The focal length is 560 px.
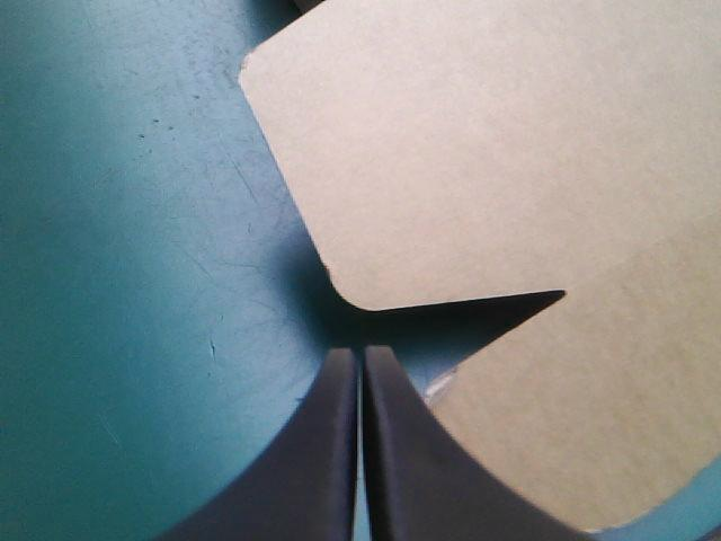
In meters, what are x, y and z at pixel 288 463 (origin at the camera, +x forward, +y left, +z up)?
(0.075, 0.009, -0.030)

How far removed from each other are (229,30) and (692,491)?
14.51 inches

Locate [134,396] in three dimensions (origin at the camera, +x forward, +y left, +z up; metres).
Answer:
(0.254, 0.100, -0.070)

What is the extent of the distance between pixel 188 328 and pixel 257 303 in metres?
0.035

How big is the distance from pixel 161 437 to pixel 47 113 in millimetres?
200

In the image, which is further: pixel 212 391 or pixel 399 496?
pixel 212 391

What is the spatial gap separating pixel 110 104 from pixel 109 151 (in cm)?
3.5

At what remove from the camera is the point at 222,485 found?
0.242 meters

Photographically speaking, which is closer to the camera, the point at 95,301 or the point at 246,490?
the point at 246,490

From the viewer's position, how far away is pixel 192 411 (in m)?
0.254

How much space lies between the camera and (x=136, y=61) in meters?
0.350

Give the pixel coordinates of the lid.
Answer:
(483, 148)

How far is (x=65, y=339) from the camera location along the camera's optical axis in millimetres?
263

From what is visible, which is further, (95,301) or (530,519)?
(95,301)

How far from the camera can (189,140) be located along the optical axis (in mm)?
326

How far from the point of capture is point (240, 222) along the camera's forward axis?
303 millimetres

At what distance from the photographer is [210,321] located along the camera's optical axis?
275mm

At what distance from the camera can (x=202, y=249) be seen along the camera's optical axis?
0.293 metres
